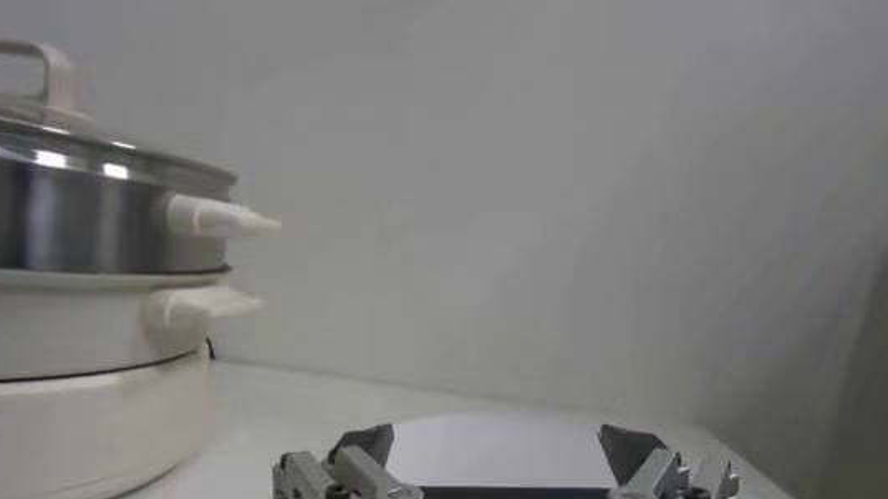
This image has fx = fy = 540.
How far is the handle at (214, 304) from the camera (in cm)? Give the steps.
Actual size ≈ 8.3 cm
Opposite edges: (144, 310), (263, 301)
Size in pixels = √((263 − 144)² + (310 − 301)²) = 119 px
Depth = focal length × actual size / size in pixels = 540 × 8.3 / 119 = 37.7 cm
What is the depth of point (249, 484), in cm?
40.3
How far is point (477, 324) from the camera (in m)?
0.72
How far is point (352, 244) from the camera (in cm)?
70.1
